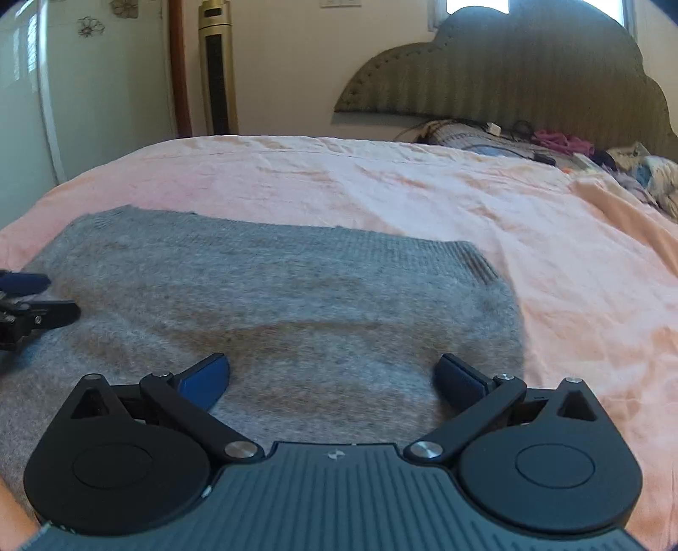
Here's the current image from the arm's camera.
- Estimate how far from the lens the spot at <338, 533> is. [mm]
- 36 millimetres
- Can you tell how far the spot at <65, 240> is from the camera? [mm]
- 242 millimetres
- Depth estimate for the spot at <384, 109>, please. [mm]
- 1125 millimetres
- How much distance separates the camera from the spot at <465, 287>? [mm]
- 186 millimetres
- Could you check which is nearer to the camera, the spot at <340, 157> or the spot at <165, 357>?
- the spot at <165, 357>
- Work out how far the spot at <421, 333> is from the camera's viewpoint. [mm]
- 158 millimetres
